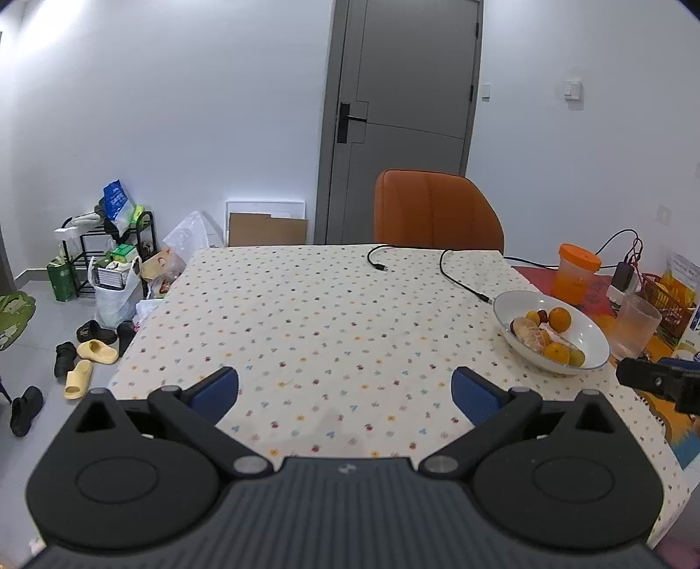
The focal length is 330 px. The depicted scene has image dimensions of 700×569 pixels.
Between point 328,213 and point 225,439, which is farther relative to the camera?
point 328,213

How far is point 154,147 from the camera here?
4.898 ft

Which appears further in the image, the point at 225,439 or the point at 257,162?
the point at 257,162

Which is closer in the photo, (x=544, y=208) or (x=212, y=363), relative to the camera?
(x=212, y=363)

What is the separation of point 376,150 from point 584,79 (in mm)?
1182

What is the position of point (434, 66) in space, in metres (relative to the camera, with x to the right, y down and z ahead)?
(0.505, -1.296, 1.490)

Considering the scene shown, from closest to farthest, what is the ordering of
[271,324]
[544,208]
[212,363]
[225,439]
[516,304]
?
[225,439], [212,363], [271,324], [516,304], [544,208]

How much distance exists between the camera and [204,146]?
1558 mm

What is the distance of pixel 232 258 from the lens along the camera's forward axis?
1.961 feet

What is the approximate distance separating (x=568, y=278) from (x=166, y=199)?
6.357 feet

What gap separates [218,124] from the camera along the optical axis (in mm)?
1512

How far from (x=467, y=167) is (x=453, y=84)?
0.527 meters

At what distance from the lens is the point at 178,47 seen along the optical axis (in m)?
1.235

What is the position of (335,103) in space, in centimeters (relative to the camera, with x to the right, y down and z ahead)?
(-6.0, -101.8, 154.8)

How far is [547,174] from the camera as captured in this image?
1.127m

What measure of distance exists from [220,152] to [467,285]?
61.67 inches

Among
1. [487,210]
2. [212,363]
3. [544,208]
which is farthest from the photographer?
[544,208]

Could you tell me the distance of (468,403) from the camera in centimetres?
11.8

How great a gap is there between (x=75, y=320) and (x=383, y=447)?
2008 millimetres

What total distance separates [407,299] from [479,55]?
6.048ft

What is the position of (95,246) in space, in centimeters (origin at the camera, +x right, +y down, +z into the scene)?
(-163.8, -29.8, 164.3)

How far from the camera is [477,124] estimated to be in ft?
5.352

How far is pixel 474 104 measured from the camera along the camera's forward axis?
1602mm
